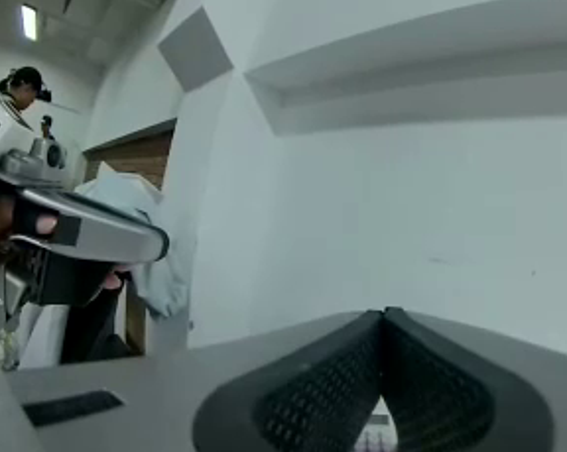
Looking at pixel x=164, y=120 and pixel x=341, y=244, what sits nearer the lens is pixel x=341, y=244.
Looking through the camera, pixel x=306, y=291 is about 0.789 m away.
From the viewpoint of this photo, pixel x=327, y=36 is 0.570 m away.
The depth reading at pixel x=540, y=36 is 0.318 m.
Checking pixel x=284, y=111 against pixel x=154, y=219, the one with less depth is pixel x=154, y=219.
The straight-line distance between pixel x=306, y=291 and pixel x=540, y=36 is 0.786 m.
